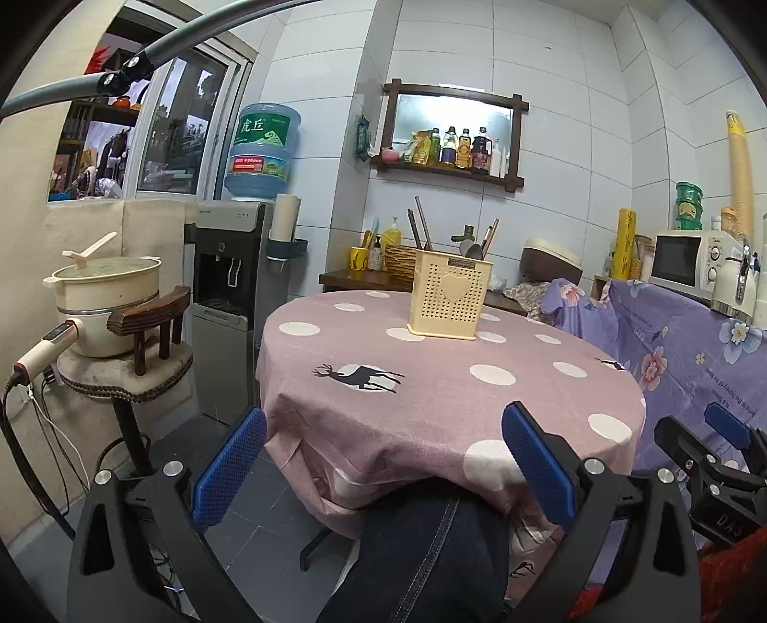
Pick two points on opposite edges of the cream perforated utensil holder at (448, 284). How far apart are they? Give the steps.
Physical size ≈ 13.7 cm
Edge pixels: (412, 291), (484, 300)
Apparent size = √((484 − 412)² + (300 − 291)²) = 73 px
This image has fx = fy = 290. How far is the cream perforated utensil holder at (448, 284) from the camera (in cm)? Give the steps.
Distance from the camera = focal length × physical size ÷ apparent size = 290 × 13.7 ÷ 73 = 54.4 cm
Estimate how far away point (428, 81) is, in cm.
118.9
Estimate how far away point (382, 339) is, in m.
0.49
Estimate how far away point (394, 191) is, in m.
1.40
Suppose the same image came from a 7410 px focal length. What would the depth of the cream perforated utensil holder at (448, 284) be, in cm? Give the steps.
Distance from the camera = focal length × physical size ÷ apparent size = 7410 × 13.7 ÷ 73 = 1390.6 cm
